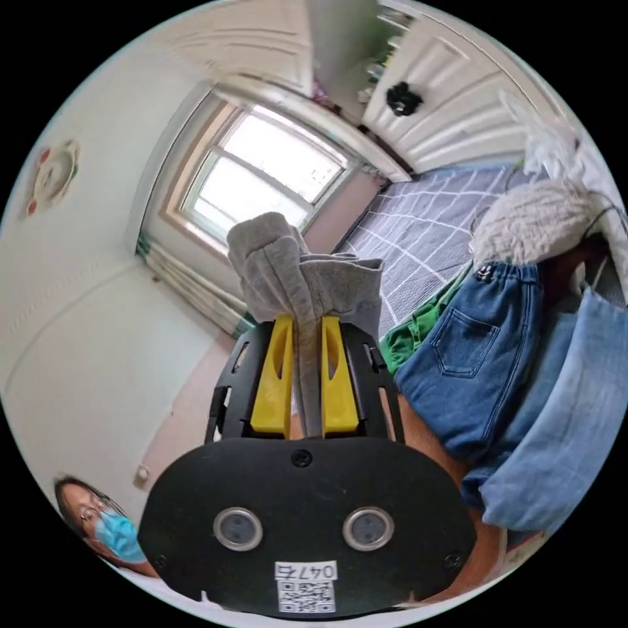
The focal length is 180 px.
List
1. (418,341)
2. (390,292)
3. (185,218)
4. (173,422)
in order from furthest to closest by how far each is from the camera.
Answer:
(185,218)
(173,422)
(390,292)
(418,341)

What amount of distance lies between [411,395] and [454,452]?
16.7cm

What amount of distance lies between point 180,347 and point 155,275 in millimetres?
1567

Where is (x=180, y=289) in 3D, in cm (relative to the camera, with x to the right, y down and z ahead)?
(-227.7, -47.4, 256.8)

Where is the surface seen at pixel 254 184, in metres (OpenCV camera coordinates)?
(-0.952, -2.056, 2.310)

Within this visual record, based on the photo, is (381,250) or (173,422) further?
(173,422)

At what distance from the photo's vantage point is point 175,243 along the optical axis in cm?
235.6

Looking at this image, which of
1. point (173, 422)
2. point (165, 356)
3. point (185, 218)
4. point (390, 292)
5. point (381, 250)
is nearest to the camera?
point (390, 292)

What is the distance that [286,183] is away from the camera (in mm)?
2295

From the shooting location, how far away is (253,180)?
227.0cm

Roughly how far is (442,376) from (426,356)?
0.066 meters

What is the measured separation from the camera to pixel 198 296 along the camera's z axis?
259.9cm

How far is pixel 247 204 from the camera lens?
8.181ft

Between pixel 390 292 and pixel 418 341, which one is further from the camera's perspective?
pixel 390 292

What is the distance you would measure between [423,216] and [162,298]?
3563 mm

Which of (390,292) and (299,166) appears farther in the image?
(299,166)

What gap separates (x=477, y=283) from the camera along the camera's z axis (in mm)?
325

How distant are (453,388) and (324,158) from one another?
3021 mm

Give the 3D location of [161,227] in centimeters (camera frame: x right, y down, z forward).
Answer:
(-261.2, -152.6, 220.9)

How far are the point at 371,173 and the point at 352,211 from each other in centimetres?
57.1

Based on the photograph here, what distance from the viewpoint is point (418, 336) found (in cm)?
47.8

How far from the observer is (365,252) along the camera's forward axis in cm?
142.7

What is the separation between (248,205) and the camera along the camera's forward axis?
250.3 centimetres
